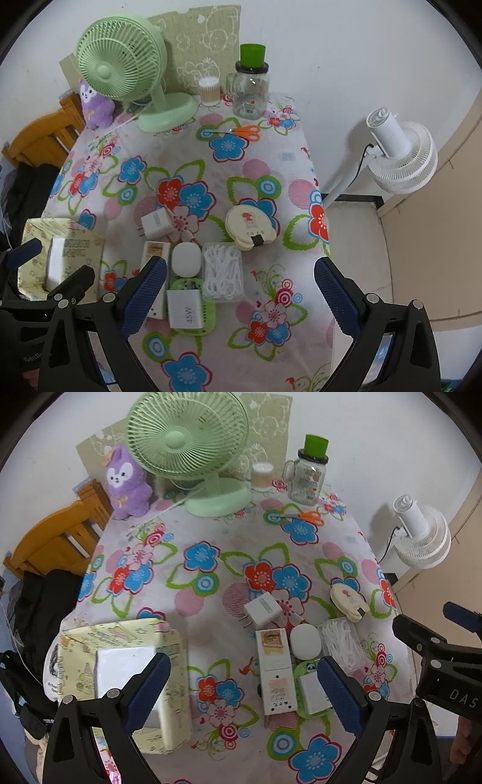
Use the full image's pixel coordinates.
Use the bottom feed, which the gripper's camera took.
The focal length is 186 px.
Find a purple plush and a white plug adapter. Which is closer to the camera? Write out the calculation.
Purple plush: at (126, 483), depth ≈ 32.5 cm
White plug adapter: at (261, 611), depth ≈ 27.1 cm
Compare the depths: 27.1 < 32.5
Closer: white plug adapter
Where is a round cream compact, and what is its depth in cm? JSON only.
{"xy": [350, 603], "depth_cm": 27.2}
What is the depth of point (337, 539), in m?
0.364
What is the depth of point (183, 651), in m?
0.246
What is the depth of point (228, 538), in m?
0.365
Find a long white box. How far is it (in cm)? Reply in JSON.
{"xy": [275, 666], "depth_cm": 23.8}
